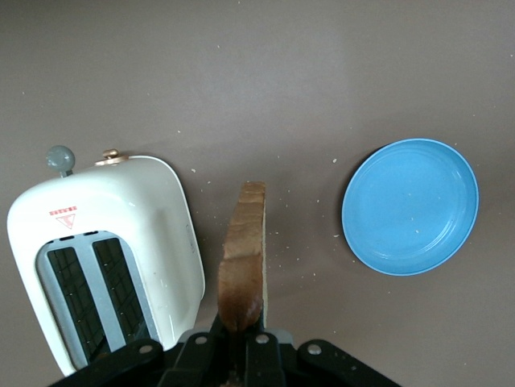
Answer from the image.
**will need to grip the blue plate, how wide is it**
199 mm or so.

